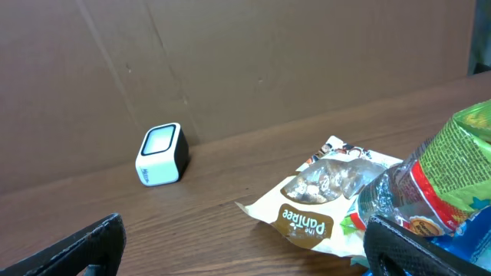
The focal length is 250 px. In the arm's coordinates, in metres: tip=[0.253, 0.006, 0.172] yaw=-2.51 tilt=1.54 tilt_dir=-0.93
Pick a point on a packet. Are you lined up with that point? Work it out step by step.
Packet: at (304, 207)
Where the gripper would land if it went straight down: below the image
Gap right in the image ≈ 0.033 m
Gap up in the image ≈ 0.165 m
Image right, in the arm's axes = (cos(yaw), sin(yaw)) = (cos(-2.51), sin(-2.51)) = (-0.807, -0.590)
Image up, in the arm's axes = (-sin(yaw), cos(yaw)) = (0.590, -0.807)
Move = gap right · image right + gap up · image up = 0.033 · (-0.807, -0.590) + 0.165 · (0.590, -0.807) = (0.071, -0.153) m
Goal = tip + move = (0.253, 0.006) + (0.071, -0.153) = (0.324, -0.147) m
Length of the move = √(0.071² + (-0.153)²) = 0.169 m
Lined up (within 0.02 m)? 0.169 ≥ 0.02, so no
